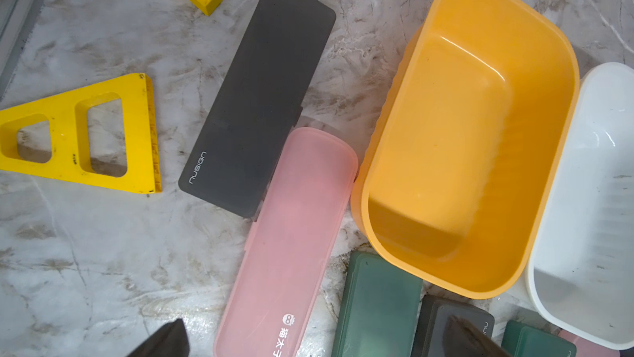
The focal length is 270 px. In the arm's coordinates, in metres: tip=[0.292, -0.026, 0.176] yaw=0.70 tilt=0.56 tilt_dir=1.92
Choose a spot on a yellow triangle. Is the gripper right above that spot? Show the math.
Yellow triangle: pixel (63, 109)
Going straight down, the gripper lands at: (281, 249)
Gap right in the picture ~ -0.174 m
Gap up in the picture ~ 0.111 m
Picture right, in the arm's axes = (cos(yaw), sin(yaw)) = (cos(0.70), sin(0.70)) = (0.765, 0.644)
Picture up, in the arm's axes = (-sin(yaw), cos(yaw)) = (-0.644, 0.765)
Move = gap right * picture right + gap up * picture up = -0.174 * (0.765, 0.644) + 0.111 * (-0.644, 0.765) = (-0.205, -0.027) m
New position = tip + move = (0.292, -0.026) + (-0.205, -0.027) = (0.087, -0.053) m
Length of the move = sqrt((-0.205)**2 + (-0.027)**2) = 0.207 m
Lined up (within 0.02 m)? 0.207 >= 0.02, so no
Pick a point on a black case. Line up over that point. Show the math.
Black case: pixel (255, 112)
Going straight down, the gripper lands at: (281, 249)
Gap right in the picture ~ -0.025 m
Gap up in the picture ~ 0.114 m
Picture right, in the arm's axes = (cos(yaw), sin(yaw)) = (cos(0.70), sin(0.70)) = (0.765, 0.644)
Picture up, in the arm's axes = (-sin(yaw), cos(yaw)) = (-0.644, 0.765)
Move = gap right * picture right + gap up * picture up = -0.025 * (0.765, 0.644) + 0.114 * (-0.644, 0.765) = (-0.093, 0.071) m
New position = tip + move = (0.292, -0.026) + (-0.093, 0.071) = (0.199, 0.045) m
Length of the move = sqrt((-0.093)**2 + 0.071**2) = 0.117 m
Lined up before moving (within 0.02 m)? 0.117 >= 0.02, so no
